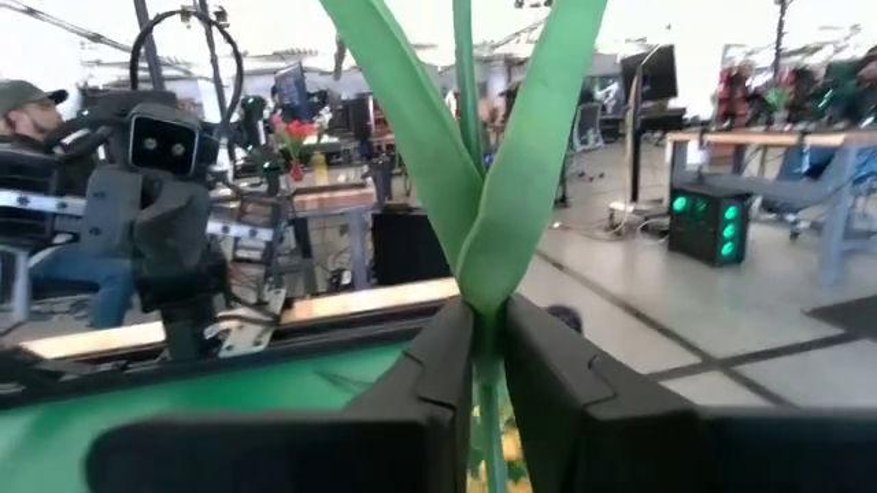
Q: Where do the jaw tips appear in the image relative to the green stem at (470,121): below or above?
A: below
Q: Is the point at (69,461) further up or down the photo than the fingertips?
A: down
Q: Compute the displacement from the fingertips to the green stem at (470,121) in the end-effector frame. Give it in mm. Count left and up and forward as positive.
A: [+2, +46, +8]
